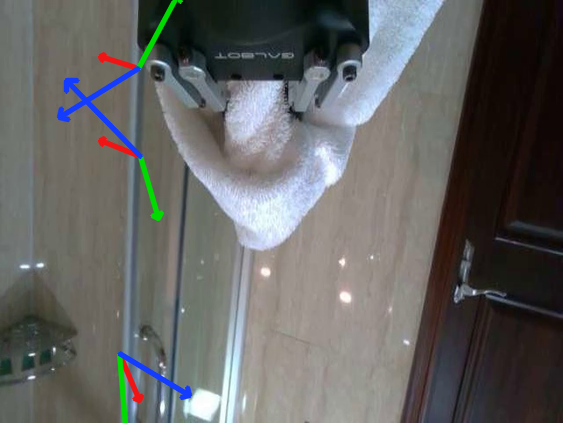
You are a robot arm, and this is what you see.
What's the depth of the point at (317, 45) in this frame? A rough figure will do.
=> About 122 mm.
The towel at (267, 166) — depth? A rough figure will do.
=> The camera is 183 mm from the towel at (267, 166).
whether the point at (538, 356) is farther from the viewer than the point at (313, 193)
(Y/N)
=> Y
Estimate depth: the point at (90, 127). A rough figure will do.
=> It's 980 mm away.
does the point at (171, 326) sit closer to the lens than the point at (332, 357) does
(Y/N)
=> Y
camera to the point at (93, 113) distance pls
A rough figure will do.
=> Looks like 969 mm.
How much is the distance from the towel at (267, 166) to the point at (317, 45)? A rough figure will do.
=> That's roughly 73 mm.
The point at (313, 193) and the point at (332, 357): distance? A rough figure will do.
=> Straight line: 785 mm.
